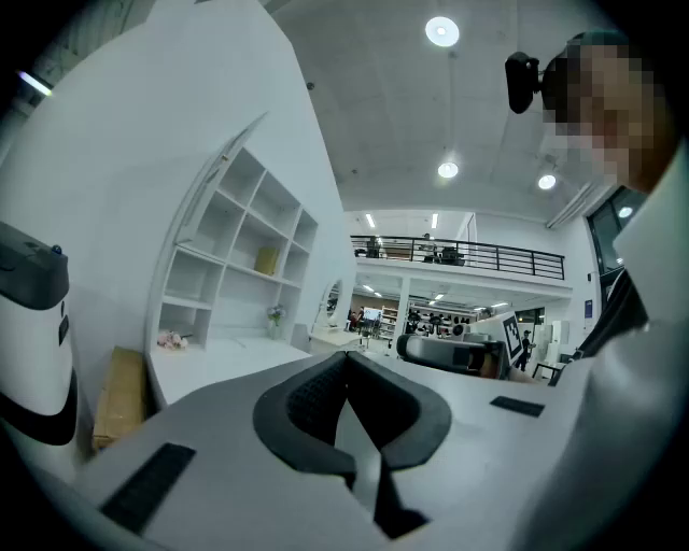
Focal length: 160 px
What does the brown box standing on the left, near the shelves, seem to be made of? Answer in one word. Cardboard
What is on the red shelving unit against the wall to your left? The shelving unit is white, not red.
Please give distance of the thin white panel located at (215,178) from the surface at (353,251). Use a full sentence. The vector from the thin white panel located at (215,178) to the surface at (353,251) has a length of 2.67 meters.
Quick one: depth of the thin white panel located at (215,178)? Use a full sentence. Looking through the camera, the thin white panel located at (215,178) is about 0.45 meters away.
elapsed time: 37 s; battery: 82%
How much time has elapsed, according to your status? The elapsed time is 37 seconds.
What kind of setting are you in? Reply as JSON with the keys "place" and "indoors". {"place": "large open workspace with an upper level", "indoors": true}
